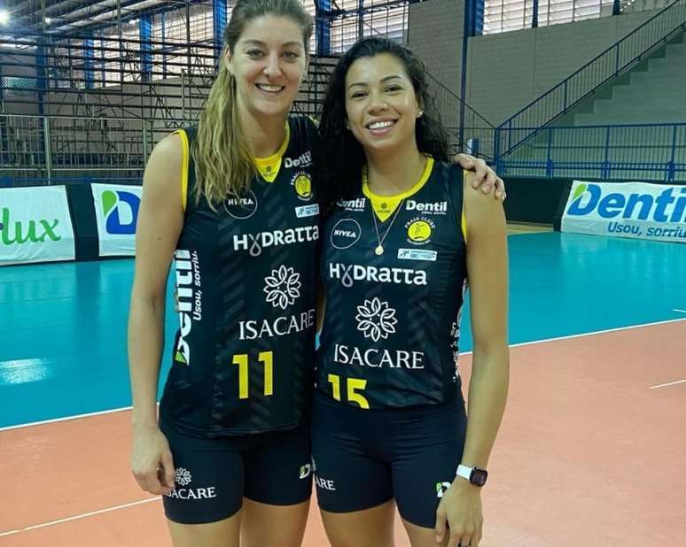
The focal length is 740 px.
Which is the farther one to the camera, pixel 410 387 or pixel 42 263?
pixel 42 263

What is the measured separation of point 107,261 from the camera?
37.3 ft

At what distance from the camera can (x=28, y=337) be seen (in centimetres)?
680

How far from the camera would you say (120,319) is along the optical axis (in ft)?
24.4

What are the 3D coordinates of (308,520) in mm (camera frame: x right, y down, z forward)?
(-161, 1163, 3496)

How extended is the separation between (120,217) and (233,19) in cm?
1013

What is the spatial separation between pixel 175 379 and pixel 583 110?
21066 mm

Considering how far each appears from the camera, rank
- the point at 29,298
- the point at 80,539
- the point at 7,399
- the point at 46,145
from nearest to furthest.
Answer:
the point at 80,539
the point at 7,399
the point at 29,298
the point at 46,145

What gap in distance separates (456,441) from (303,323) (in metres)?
0.53

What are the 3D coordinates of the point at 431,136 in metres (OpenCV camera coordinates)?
(0.26, -0.40, 2.19)

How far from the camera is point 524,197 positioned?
691 inches

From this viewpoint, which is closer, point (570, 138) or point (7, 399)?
point (7, 399)

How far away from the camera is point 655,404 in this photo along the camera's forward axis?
5.09 m

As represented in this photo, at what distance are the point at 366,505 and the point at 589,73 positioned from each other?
2132cm

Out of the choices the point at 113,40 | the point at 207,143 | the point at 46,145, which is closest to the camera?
the point at 207,143

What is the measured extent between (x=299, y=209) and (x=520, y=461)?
8.71 ft

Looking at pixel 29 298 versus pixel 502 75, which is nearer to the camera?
pixel 29 298

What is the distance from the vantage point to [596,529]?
3418 mm

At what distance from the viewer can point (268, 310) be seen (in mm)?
1994

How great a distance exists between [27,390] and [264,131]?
4071 mm

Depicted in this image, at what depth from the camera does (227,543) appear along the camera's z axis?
2.03 meters

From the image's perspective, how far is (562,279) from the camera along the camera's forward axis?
1010 cm

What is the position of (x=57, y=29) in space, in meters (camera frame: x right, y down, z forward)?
(-13.20, -11.27, 34.25)
